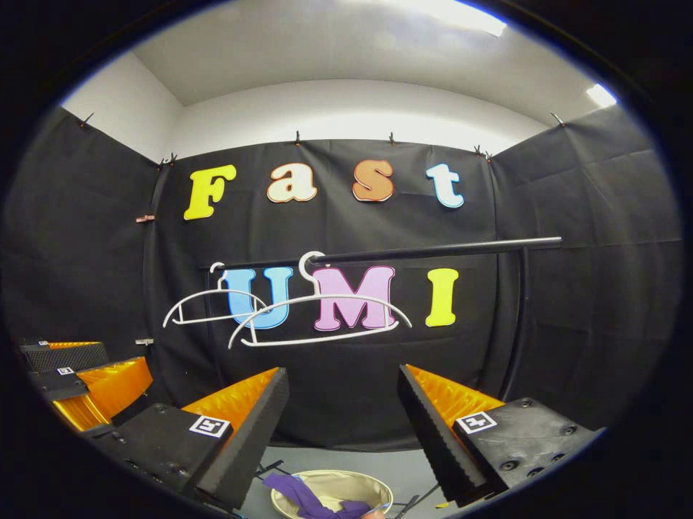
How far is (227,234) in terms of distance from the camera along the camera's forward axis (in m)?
0.993

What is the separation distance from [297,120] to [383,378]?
1.833 m

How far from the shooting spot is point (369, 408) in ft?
3.021

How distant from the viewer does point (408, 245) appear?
105.5 cm

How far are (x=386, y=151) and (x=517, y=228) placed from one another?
0.887 metres

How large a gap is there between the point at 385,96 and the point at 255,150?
47.69 inches

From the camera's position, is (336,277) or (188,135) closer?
(336,277)

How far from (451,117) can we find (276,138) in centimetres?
138.8

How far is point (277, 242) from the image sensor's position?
3.295 ft

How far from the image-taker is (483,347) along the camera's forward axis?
3.167 feet

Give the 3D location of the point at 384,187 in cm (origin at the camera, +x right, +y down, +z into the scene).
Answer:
(19.3, -41.1, 110.7)

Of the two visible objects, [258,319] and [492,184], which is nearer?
[258,319]

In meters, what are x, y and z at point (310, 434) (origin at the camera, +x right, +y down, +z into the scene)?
(-0.180, 1.049, 0.881)

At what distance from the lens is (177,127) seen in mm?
1220

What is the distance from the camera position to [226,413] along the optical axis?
8.0 centimetres

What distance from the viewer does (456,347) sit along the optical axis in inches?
37.75

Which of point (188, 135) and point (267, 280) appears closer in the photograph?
point (267, 280)

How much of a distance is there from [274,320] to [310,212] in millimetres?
582

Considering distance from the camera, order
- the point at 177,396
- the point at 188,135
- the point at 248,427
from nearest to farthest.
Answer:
the point at 248,427 < the point at 177,396 < the point at 188,135

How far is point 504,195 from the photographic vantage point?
1135 mm

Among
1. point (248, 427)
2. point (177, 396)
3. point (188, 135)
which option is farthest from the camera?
point (188, 135)

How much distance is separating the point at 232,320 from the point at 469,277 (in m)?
1.149

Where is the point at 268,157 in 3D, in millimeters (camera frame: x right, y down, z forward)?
(-404, -615, 1066)
